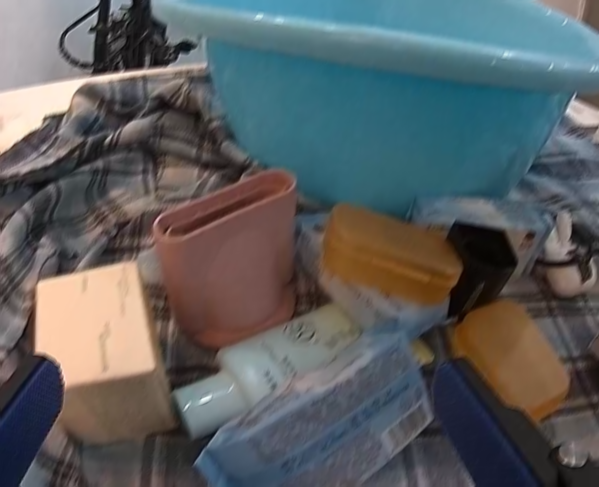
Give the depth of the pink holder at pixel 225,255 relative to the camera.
About 16.8 centimetres.
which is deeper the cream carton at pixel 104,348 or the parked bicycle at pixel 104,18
The parked bicycle.
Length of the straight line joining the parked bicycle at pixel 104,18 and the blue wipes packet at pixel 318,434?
About 132.5 centimetres.
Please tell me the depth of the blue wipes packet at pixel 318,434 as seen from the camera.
About 13.5 centimetres.
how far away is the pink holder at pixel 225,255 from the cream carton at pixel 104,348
About 5.9 centimetres.
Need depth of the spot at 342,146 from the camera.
About 20.4 centimetres.
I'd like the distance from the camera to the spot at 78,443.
About 14.4 centimetres.
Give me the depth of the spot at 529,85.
About 14.1 centimetres.
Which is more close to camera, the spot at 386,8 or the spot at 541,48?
The spot at 541,48.
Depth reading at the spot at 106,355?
About 12.9 centimetres.
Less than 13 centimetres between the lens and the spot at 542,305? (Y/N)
N.
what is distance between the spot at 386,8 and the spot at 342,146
About 23.8 centimetres.
